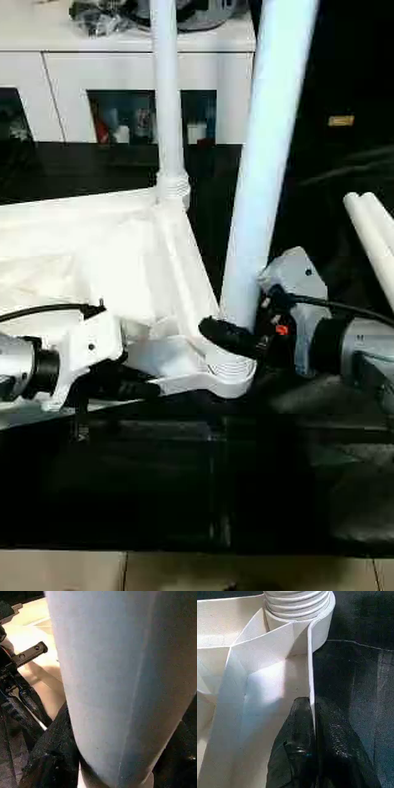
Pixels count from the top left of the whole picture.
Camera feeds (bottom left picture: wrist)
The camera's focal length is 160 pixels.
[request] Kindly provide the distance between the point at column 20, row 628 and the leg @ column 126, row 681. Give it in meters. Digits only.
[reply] 0.365
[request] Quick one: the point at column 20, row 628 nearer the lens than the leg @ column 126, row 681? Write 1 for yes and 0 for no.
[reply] 0
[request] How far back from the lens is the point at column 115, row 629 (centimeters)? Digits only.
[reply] 3.7
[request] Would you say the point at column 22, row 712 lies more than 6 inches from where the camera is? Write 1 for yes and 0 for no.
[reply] 1
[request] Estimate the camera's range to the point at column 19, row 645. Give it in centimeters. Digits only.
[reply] 31.5
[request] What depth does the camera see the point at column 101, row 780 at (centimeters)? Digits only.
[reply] 7.9
